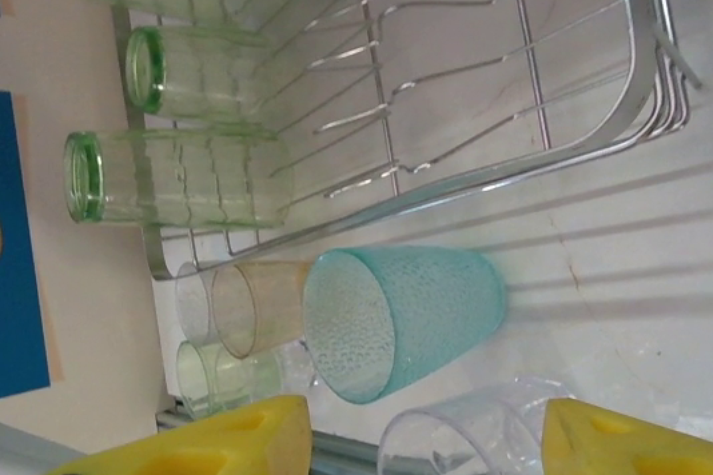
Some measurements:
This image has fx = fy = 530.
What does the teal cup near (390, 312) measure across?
Around 6.7 cm, I'd say.
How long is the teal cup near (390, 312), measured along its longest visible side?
I make the teal cup near (390, 312) about 10.8 cm.
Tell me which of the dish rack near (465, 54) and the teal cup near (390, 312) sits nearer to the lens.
the teal cup
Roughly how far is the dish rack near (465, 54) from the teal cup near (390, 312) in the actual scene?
Around 16.5 cm, point to point.
